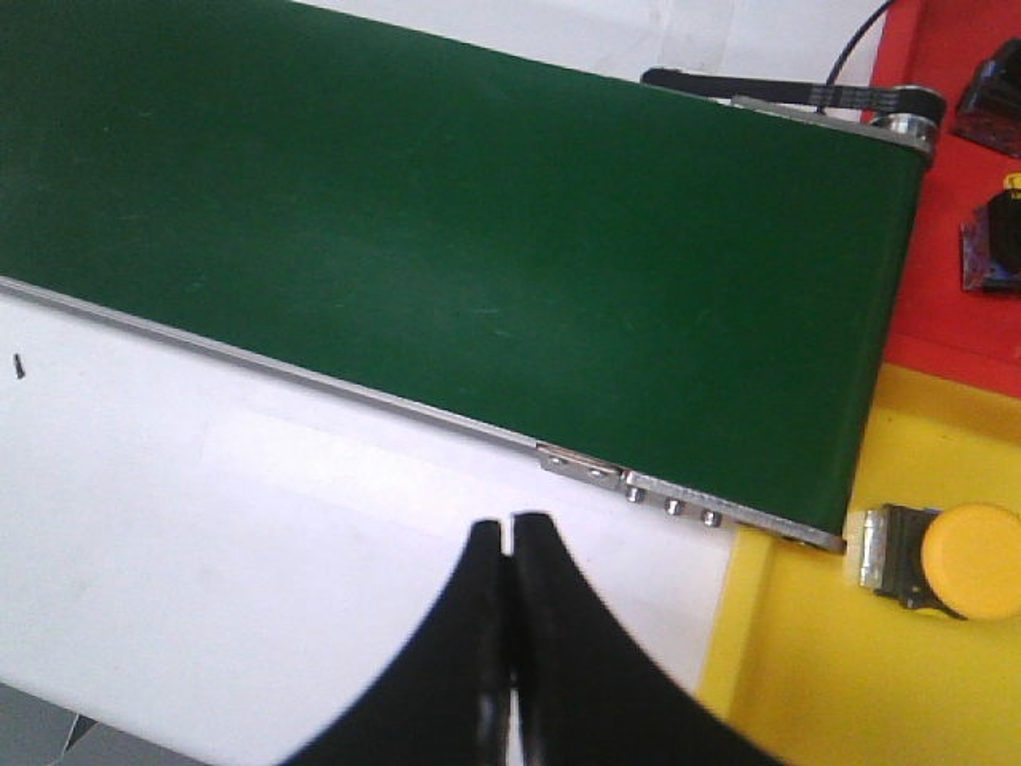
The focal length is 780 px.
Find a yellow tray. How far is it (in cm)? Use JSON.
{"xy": [831, 674], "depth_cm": 31.7}
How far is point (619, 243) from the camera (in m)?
0.292
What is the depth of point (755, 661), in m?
0.319
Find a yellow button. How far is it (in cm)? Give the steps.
Location: (973, 541)
Edges: (971, 505), (971, 618)
Apparent span = 618 - 505 = 113 px
Physical span ~ 3.6 cm
Distance from the camera = focal length * physical span / apparent span = 780 * 3.6 / 113 = 24.8 cm
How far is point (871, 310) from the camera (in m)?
0.278
